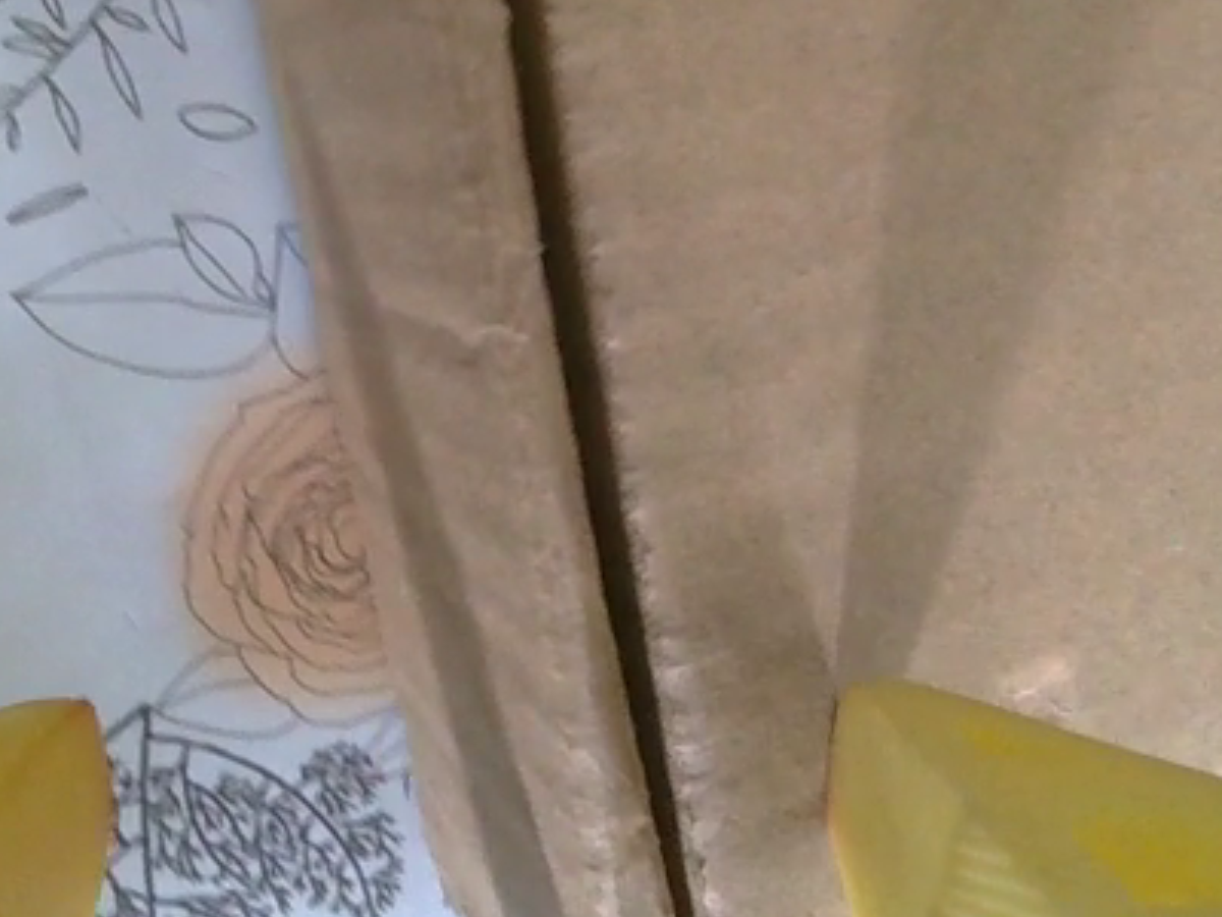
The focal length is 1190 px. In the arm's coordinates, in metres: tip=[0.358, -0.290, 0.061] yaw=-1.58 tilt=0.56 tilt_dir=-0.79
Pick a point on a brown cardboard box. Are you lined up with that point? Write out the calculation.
Brown cardboard box: pixel (896, 270)
Spot straight below the gripper: (316, 604)
Error right in the image: about 0.031 m
Error up in the image: about 0.037 m
Image right, in the arm's axes = (cos(yaw), sin(yaw)) = (cos(-1.58), sin(-1.58)) = (-0.009, -1.000)
Image up, in the arm's axes = (-sin(yaw), cos(yaw)) = (1.000, -0.009)
Move = error right * image right + error up * image up = 0.031 * (-0.009, -1.000) + 0.037 * (1.000, -0.009) = (0.037, -0.031) m
New position = tip + move = (0.358, -0.290) + (0.037, -0.031) = (0.395, -0.321) m
Distance to move = sqrt(0.037^2 + (-0.031)^2) = 0.048 m
Lined up (within 0.02 m)? 0.048 >= 0.02, so no
